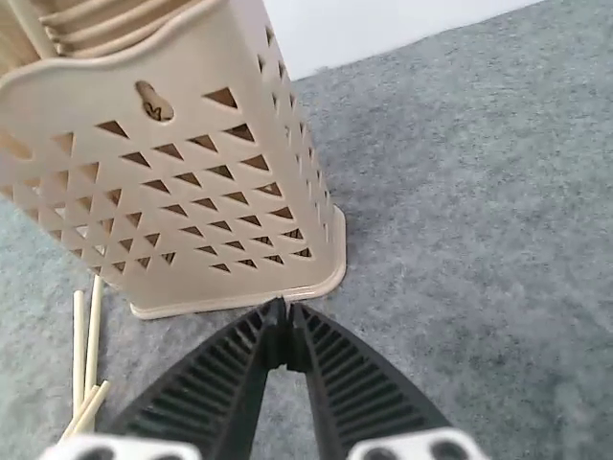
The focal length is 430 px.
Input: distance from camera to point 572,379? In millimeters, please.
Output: 179
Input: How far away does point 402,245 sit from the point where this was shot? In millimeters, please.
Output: 247
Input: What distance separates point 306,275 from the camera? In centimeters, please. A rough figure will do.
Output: 24
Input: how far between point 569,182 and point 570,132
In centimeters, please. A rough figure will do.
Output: 4
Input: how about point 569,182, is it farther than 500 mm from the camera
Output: Nope.
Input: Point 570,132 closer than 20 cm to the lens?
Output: Nope.
